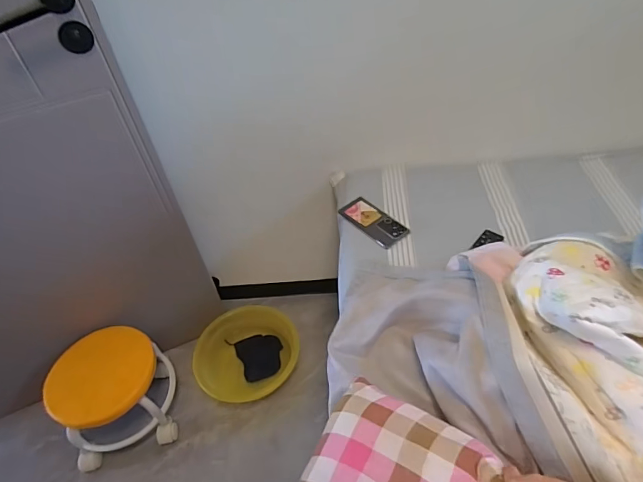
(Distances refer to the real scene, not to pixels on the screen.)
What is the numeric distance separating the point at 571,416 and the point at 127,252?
115.5 centimetres

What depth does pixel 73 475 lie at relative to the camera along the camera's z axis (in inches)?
41.40

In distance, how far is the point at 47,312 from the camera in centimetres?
122.6

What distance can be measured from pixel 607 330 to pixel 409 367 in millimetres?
285

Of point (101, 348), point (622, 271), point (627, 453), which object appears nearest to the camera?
point (627, 453)

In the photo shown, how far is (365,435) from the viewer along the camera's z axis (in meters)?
0.533

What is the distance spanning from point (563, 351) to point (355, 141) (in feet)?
3.406

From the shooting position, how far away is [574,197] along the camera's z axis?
1.127 meters

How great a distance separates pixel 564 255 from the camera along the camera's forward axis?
0.616 meters

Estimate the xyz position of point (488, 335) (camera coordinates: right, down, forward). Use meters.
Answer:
(0.227, 0.128, 0.570)

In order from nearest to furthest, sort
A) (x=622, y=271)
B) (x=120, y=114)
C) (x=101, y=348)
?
1. (x=622, y=271)
2. (x=120, y=114)
3. (x=101, y=348)

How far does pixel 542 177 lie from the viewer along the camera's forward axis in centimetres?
116.7

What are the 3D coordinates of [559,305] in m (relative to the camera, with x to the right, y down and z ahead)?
(0.295, 0.080, 0.523)

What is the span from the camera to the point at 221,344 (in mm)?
1239

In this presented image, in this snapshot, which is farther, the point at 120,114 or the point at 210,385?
the point at 210,385

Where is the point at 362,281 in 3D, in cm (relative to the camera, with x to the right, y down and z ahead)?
(8.1, 7.9, 82.6)

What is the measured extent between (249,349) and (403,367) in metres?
0.671

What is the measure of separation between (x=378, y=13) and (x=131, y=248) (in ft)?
3.395

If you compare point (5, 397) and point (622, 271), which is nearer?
point (622, 271)

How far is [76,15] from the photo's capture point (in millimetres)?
696

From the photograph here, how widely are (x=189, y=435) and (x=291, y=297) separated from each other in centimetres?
49.7

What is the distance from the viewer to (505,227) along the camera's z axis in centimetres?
91.1

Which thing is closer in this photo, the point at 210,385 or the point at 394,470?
the point at 394,470
